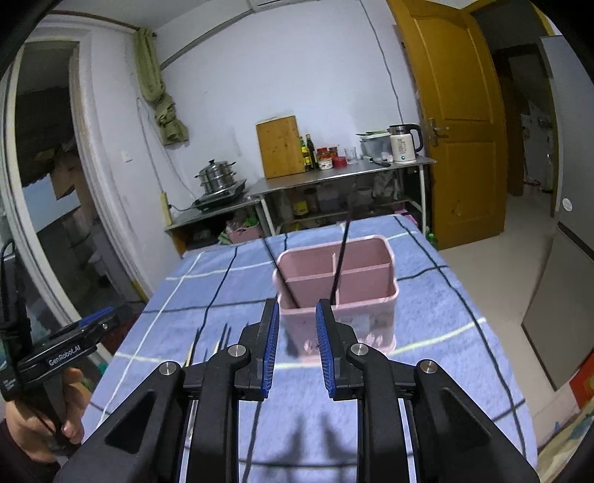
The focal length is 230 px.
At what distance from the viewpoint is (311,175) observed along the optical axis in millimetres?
1391

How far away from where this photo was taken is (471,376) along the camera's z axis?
0.638 ft

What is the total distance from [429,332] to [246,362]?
0.314 meters

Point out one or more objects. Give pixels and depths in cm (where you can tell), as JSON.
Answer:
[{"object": "orange door", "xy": [460, 123], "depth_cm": 104.0}, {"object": "kettle", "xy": [402, 143], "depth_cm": 109.9}, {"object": "cutting board", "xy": [280, 145], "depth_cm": 153.4}, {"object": "holder", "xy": [349, 319]}]

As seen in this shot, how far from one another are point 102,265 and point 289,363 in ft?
8.577

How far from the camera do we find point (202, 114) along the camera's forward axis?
4.848ft

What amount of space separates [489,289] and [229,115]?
2185mm

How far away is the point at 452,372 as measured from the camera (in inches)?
8.45

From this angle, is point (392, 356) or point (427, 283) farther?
point (427, 283)

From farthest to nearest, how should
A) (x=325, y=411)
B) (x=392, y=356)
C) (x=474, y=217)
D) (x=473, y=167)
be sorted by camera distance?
(x=474, y=217) → (x=473, y=167) → (x=392, y=356) → (x=325, y=411)

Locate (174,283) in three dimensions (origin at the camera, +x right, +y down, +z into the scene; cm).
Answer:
(-36.6, 10.1, 62.1)

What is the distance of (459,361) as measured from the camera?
22.2 centimetres

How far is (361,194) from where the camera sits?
1566 mm

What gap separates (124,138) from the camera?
3.410 ft

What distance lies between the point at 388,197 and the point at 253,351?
1627 mm

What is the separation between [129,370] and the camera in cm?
33.7

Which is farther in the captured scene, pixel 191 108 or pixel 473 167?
pixel 191 108

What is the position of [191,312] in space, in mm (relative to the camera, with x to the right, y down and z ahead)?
(-241, 145, 480)
